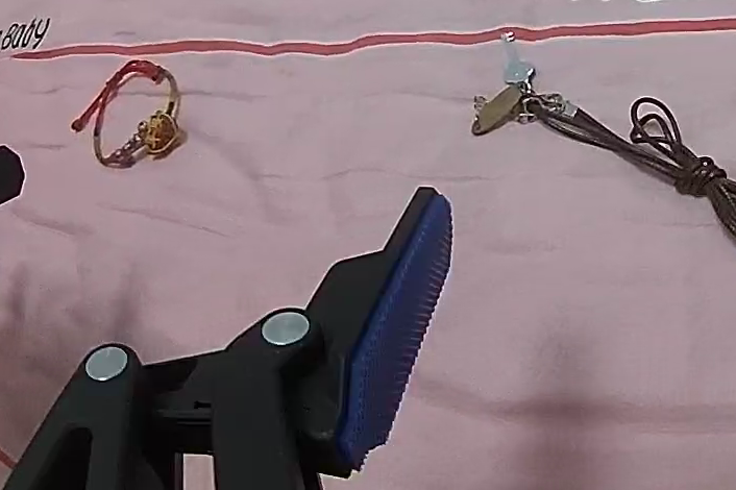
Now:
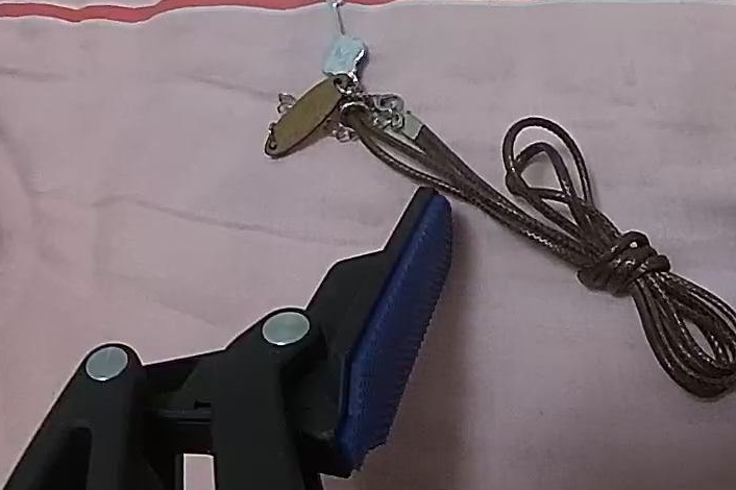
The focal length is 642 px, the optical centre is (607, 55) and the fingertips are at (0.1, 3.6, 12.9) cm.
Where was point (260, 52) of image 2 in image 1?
[453, 72]
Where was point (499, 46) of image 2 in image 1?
[622, 64]
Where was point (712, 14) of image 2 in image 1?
out of view
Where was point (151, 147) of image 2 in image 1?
[373, 136]
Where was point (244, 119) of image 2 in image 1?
[450, 114]
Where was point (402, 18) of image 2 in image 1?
[557, 48]
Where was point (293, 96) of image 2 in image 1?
[485, 98]
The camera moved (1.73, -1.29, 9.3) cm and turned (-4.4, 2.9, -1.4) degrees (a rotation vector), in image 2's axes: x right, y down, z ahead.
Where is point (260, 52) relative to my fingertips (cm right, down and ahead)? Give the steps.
In image 1: (453, 72)
Lens distortion: too large to triangulate
Estimated depth ≈ 14.7 cm
Right of the camera ≈ -8.9 cm
Down from the camera ≈ -0.1 cm
From the fingertips = (right, down, depth) - fingertips = (-8.9, -0.1, 14.7) - (0.1, 3.6, 12.9) = (-9.0, -3.7, 1.8) cm
Between the fingers? no
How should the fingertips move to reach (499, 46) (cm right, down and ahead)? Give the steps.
In image 1: (622, 64)
Lens distortion: small
Corrected for the turn = (622, 64) rotated by (4.4, -2.9, 1.4) degrees = (590, 15)
Disparity in x = 590 - 499 = 91 px
Pixels from centre = 590 - 607 = -17 px
Depth = (focal length · move right - pixels from centre · move ahead) / disparity = (642 · 1.73 - (-17) · 9.3) / 91 = (1110.66 - (-158.1)) / 91 = 1268.76 / 91 = 13.9 cm
Right of the camera = (x - centre x) · depth / focal length = (499 - 607) · 13.9 / 642 = -2.3 cm
Down from the camera = (y - centre y) · depth / focal length = (46 - 55) · 13.9 / 642 = -0.2 cm
From the fingertips = (right, down, depth) - fingertips = (-2.3, -0.2, 13.9) - (0.1, 3.6, 12.9) = (-2.4, -3.8, 1.0) cm
Between the fingers? no
